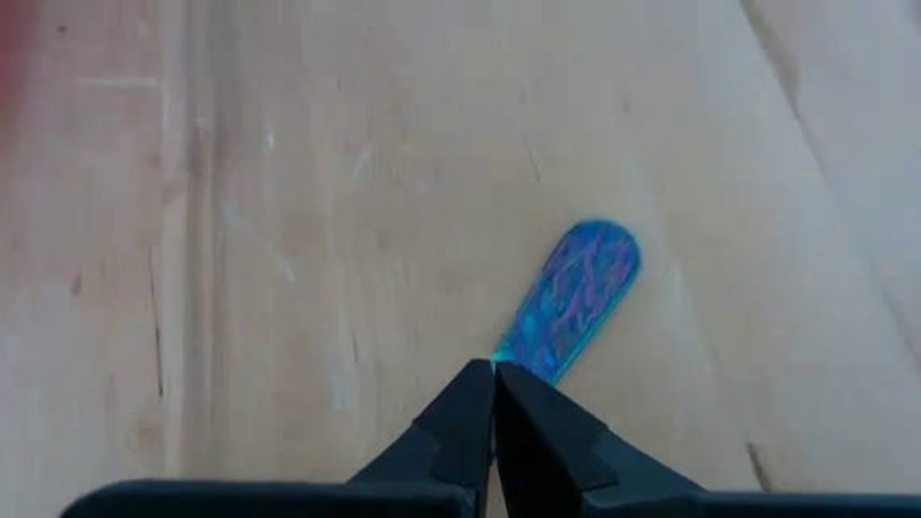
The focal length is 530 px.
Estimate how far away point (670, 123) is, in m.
0.143
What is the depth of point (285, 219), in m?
0.142
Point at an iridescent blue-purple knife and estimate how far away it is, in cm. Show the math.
Position in the image: (591, 267)
Edges: (536, 280), (603, 323)
Apparent size = √((603 − 536)² + (323 − 280)²) = 80 px
Real size ≈ 1.8 cm
Depth = focal length × real size ÷ apparent size = 530 × 1.8 ÷ 80 = 11.9 cm
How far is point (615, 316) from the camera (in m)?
0.127
